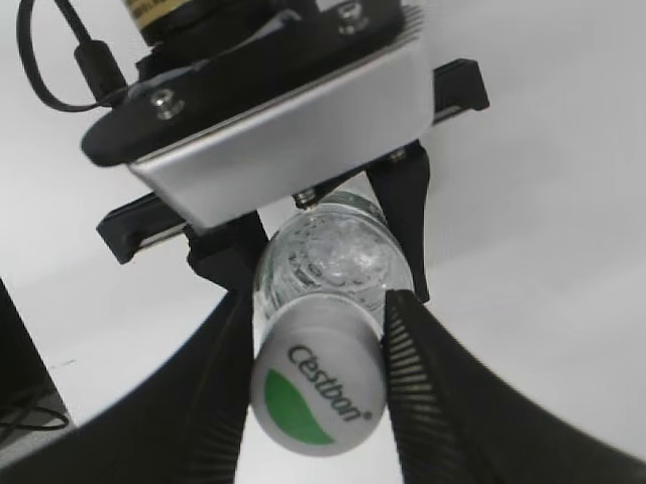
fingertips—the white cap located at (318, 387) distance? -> 1.7 cm
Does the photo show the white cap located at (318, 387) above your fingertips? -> no
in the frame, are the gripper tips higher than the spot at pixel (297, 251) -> no
